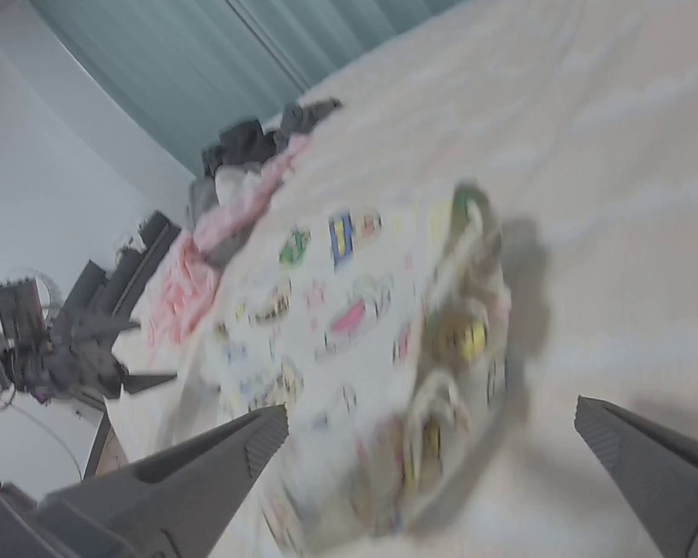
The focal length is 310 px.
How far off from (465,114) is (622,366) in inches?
11.23

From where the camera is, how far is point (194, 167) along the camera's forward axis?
2540 mm

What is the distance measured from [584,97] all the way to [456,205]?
0.489 ft

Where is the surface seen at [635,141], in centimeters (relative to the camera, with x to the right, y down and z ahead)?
(16.6, -8.1, 12.2)

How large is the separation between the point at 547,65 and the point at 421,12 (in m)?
1.263

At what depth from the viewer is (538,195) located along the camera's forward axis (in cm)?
17.0

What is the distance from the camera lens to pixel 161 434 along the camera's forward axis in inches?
15.23

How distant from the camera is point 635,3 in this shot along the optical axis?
4.47 inches

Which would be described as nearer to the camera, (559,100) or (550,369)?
(550,369)

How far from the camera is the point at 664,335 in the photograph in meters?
0.088

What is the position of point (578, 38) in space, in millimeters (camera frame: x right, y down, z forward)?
(185, -208, 170)

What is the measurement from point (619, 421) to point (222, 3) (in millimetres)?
2029

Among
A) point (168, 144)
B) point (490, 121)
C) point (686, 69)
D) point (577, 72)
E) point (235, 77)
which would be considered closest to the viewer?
point (686, 69)

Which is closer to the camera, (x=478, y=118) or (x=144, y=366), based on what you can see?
(x=478, y=118)

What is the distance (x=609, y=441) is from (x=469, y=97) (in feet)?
1.176

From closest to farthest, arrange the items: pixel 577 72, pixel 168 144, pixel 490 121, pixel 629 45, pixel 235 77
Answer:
pixel 629 45 < pixel 577 72 < pixel 490 121 < pixel 235 77 < pixel 168 144

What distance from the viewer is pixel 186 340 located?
0.500 metres

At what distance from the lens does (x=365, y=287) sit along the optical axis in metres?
0.195

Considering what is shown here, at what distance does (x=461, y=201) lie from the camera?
0.143m

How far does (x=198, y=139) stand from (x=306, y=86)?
1.130 metres

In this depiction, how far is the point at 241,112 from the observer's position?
1.864 meters

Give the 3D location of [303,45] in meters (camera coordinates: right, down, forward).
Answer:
(-0.291, -1.173, 1.361)

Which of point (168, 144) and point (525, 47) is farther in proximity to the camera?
point (168, 144)
